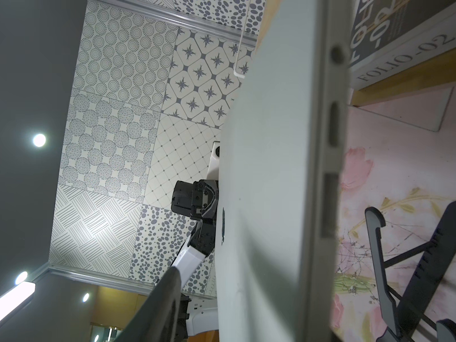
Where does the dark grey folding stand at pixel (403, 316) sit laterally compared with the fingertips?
right 29.3 centimetres
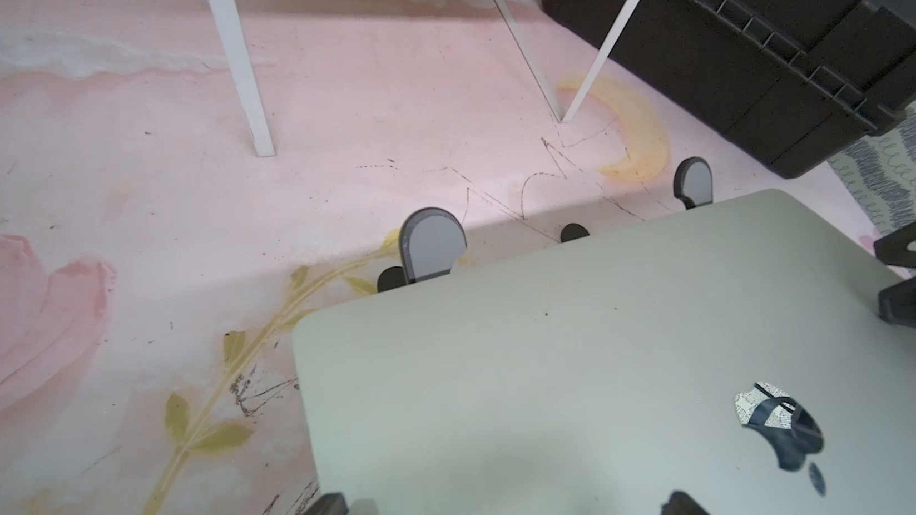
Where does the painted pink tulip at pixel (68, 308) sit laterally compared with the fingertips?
left 25.5 centimetres
